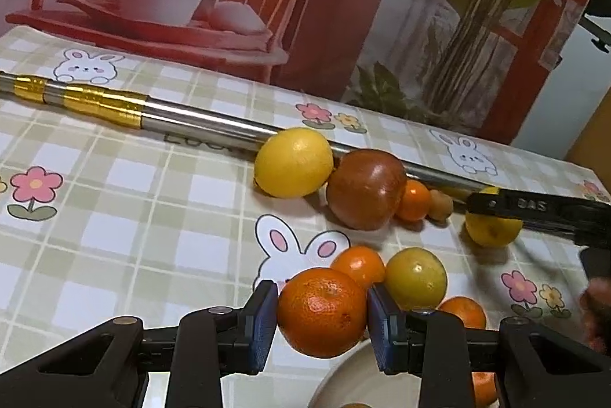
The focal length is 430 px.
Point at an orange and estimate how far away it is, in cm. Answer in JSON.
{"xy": [323, 304], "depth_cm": 13.0}
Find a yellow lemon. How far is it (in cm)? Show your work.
Position in the image: (294, 161)
Opposite edges: (255, 162), (333, 162)
Span in pixels = 333 - 255 = 78 px
Physical span: about 5.9 cm
Depth = focal length * physical span / span in pixels = 430 * 5.9 / 78 = 32.5 cm
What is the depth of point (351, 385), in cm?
22.2
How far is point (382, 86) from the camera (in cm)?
72.9
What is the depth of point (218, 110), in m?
0.411
